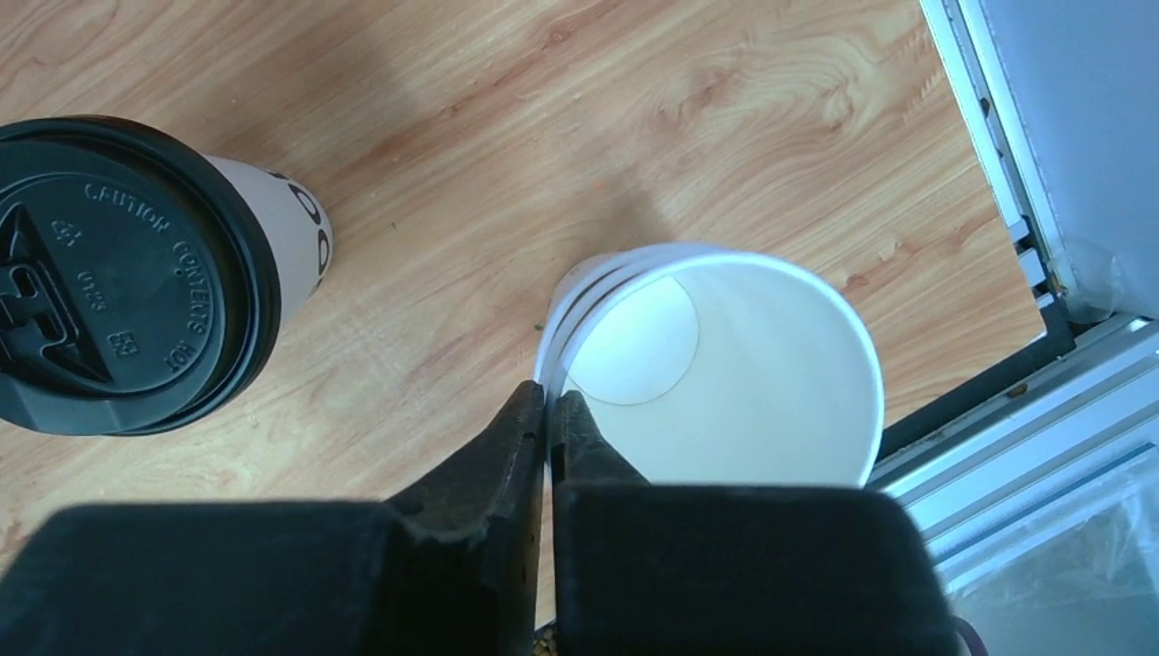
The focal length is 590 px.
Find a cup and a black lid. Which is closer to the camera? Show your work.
Cup: at (710, 345), depth ≈ 22.4 cm
Black lid: at (142, 301), depth ≈ 15.3 cm
Depths: 15.3 < 22.4
Closer: black lid
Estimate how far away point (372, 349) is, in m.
0.283
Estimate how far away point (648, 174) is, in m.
0.271
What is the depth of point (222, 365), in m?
0.162
